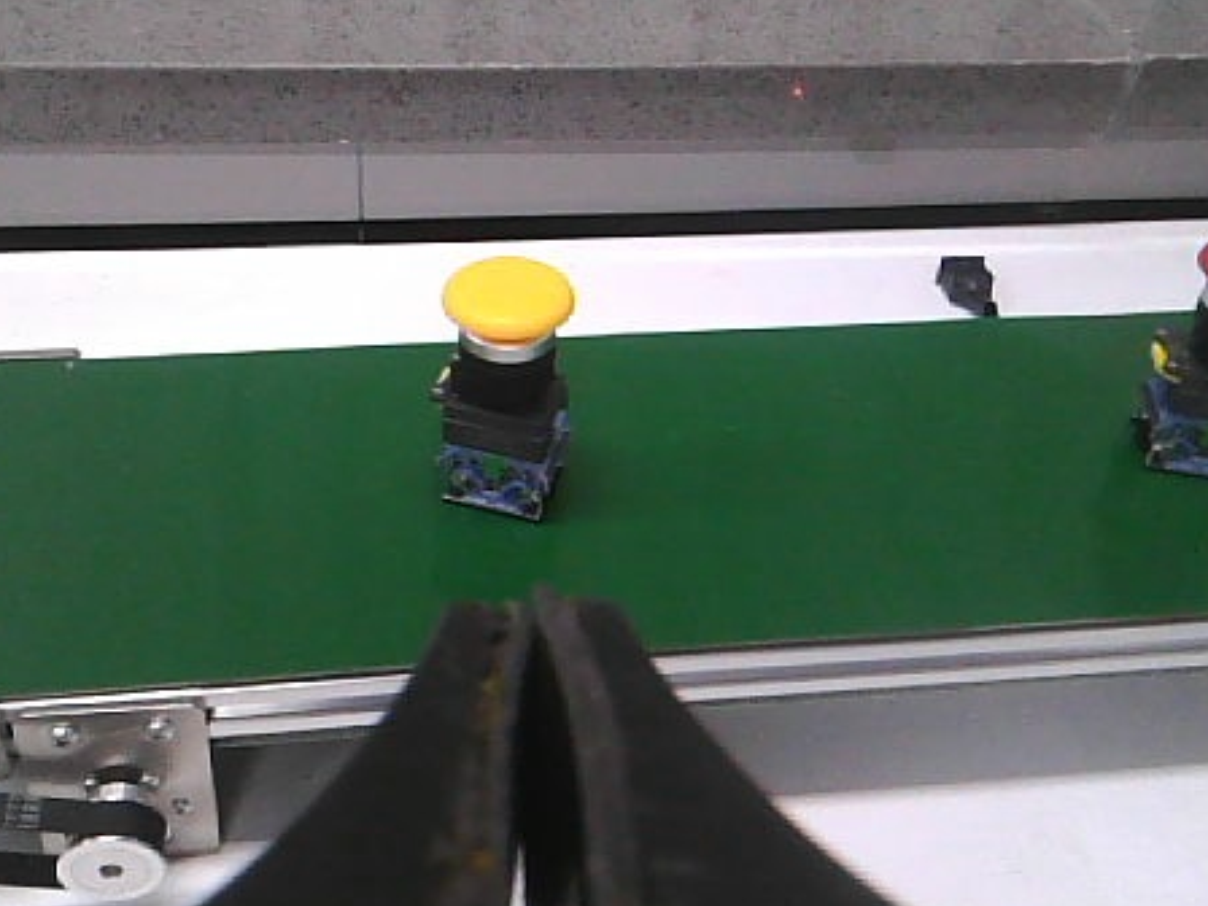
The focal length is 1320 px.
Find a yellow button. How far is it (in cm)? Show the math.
Position in the image: (505, 297)
Edge pixels: (443, 300), (572, 300)
Span in the image = 572 − 443 = 129 px
Real span ≈ 3.7 cm
Distance from the camera = focal length × real span ÷ span in the image = 1320 × 3.7 ÷ 129 = 37.9 cm
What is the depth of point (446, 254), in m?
0.65
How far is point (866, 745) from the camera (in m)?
0.43
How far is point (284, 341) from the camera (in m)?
0.59
